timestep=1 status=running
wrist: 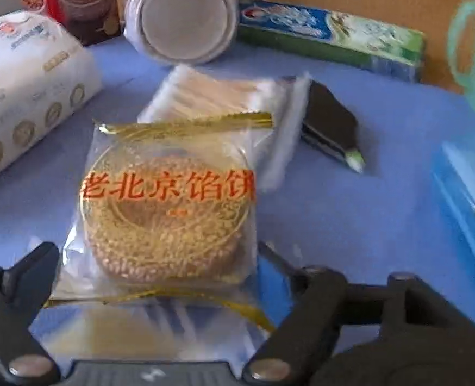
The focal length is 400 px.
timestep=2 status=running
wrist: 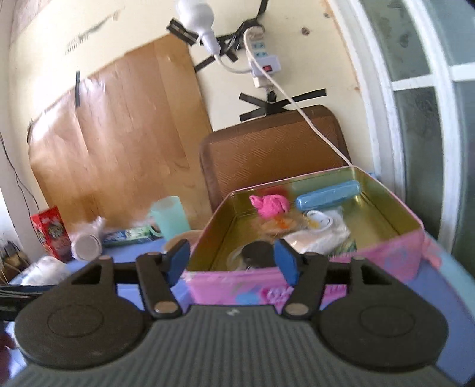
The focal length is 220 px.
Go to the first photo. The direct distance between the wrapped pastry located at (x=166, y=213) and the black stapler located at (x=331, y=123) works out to 130mm.
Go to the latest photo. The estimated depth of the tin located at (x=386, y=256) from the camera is 189mm.
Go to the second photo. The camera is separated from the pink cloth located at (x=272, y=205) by 440mm.
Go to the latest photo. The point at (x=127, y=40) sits 490mm from the camera.
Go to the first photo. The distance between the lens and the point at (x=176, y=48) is 313mm.
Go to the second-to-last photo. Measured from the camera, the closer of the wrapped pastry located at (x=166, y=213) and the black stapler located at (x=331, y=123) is the wrapped pastry.
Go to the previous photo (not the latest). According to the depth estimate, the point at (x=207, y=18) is 307mm from the camera.
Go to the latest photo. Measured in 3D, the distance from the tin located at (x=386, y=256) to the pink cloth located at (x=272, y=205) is 269mm.
